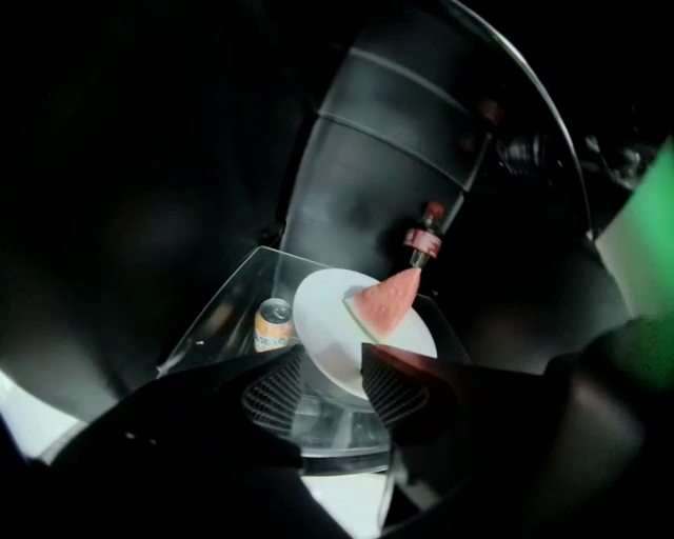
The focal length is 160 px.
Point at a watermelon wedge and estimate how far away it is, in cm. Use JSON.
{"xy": [377, 307], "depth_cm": 14.1}
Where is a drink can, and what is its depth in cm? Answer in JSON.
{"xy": [275, 313], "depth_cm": 24.4}
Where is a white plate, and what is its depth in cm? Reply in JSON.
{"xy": [329, 332], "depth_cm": 13.0}
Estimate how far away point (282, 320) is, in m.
0.243
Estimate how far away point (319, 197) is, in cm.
24.2
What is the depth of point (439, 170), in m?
0.211
